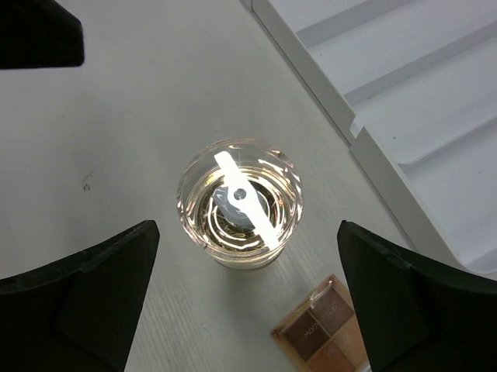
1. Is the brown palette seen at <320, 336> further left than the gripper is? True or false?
False.
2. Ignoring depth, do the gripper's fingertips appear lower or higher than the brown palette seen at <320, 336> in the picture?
Higher.
